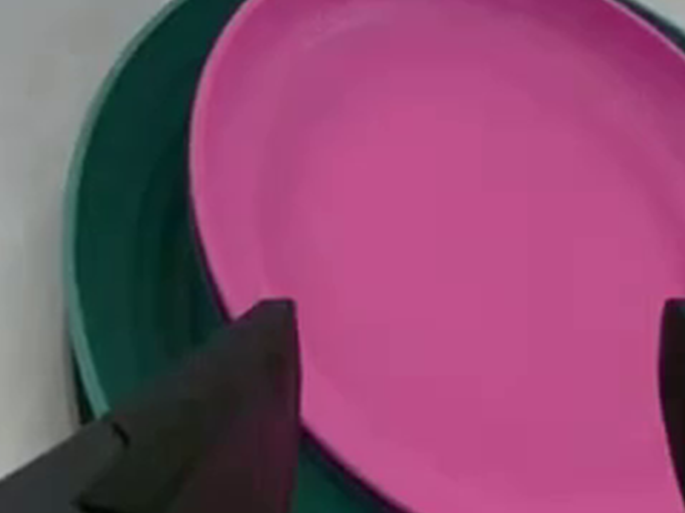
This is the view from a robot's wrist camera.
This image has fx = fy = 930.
Camera distance of point x=422, y=245?
A. 10 inches B. 35 inches C. 19 inches
Answer: A
Measure point x=600, y=325 to point x=362, y=391, straight line.
A. 7 inches B. 3 inches
Answer: B
Give the 3D distance separating point x=523, y=267 and point x=428, y=147.
A. 6 inches B. 1 inch C. 2 inches D. 3 inches
Answer: C
the depth at point x=523, y=267?
A. 10 inches B. 19 inches
Answer: A
